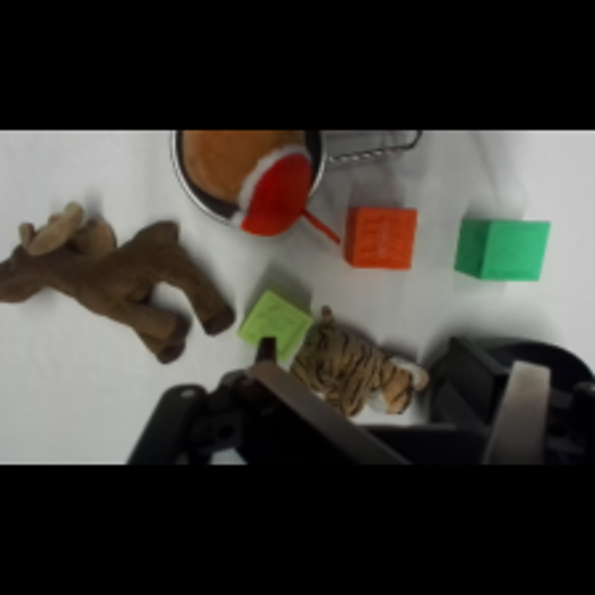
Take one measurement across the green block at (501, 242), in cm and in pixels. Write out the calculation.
Real size ≈ 5.3 cm
Edges: (500, 281), (503, 222)
Size in the image = √((503 - 500)² + (281 - 222)²) = 59 px
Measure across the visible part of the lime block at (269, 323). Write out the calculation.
Real size ≈ 5.7 cm
Edges: (251, 312), (301, 342)
Size in the image = √((301 - 251)² + (342 - 312)²) = 58 px
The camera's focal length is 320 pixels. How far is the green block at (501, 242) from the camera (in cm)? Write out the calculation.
Distance from the camera = focal length · real size / size in the image = 320 · 5.3 / 59 = 28.7 cm
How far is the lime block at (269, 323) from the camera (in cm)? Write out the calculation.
Distance from the camera = focal length · real size / size in the image = 320 · 5.7 / 58 = 31.4 cm
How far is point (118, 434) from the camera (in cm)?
39.2
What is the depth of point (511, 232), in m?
0.290
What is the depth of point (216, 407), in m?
0.102
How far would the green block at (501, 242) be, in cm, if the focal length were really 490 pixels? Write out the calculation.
Distance from the camera = focal length · real size / size in the image = 490 · 5.3 / 59 = 44.0 cm
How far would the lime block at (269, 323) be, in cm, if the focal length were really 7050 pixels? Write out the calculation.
Distance from the camera = focal length · real size / size in the image = 7050 · 5.7 / 58 = 692.8 cm
